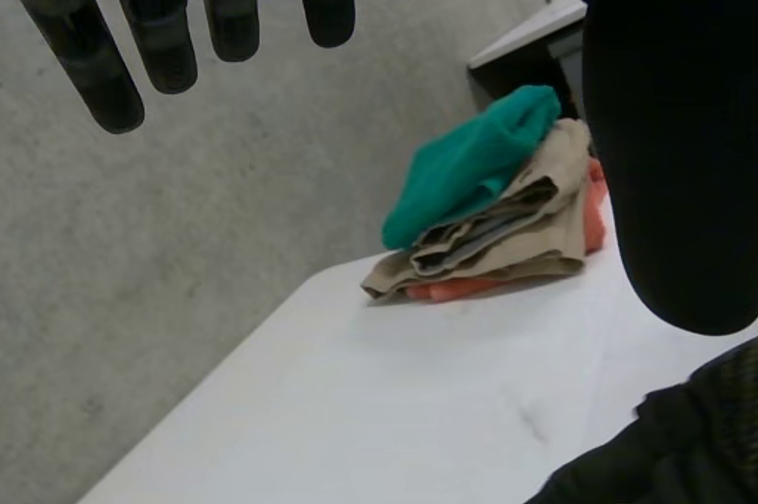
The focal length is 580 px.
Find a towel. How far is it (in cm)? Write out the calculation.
Location: (459, 174)
Endpoints: (387, 218), (559, 112)
Apparent size = sqrt((559 - 387)^2 + (218 - 112)^2) = 202 px
Physical size: about 21.3 cm
Depth = focal length * physical size / apparent size = 580 * 21.3 / 202 = 61.2 cm
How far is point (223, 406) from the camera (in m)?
0.678
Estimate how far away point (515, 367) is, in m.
0.461
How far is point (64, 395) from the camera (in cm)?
65.6
